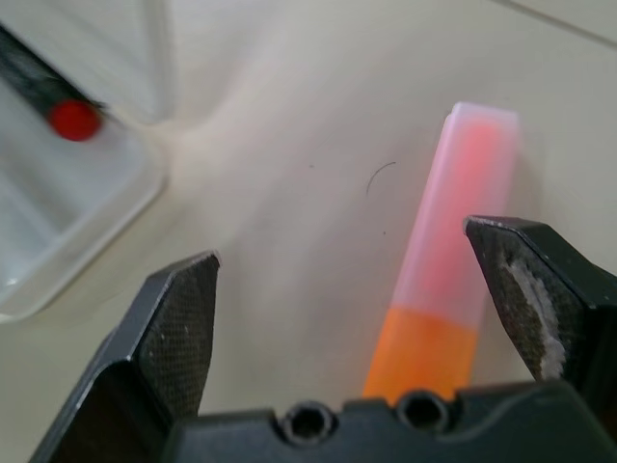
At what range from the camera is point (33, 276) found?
0.132 metres

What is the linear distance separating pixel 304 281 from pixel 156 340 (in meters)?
0.067

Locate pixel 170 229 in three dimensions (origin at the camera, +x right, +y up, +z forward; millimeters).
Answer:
(-48, 1, 138)

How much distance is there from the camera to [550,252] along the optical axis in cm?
7.0

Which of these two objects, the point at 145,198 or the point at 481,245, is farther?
the point at 145,198

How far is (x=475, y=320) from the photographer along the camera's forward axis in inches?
4.18

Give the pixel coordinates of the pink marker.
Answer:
[453, 260]

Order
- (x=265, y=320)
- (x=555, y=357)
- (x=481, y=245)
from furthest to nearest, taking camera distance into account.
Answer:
(x=265, y=320) > (x=481, y=245) > (x=555, y=357)

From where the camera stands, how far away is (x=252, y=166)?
147 mm

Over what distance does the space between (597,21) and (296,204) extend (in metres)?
0.159

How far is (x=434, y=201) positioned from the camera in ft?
0.402

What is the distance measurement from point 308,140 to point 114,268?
0.086 meters

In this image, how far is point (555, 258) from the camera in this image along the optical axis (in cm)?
6.8

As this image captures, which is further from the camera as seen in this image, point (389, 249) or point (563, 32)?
point (563, 32)

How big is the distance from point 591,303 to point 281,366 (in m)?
0.083

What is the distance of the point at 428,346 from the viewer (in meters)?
0.104

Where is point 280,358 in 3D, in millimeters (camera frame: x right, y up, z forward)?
(-7, -39, 117)

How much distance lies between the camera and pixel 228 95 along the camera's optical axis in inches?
6.29
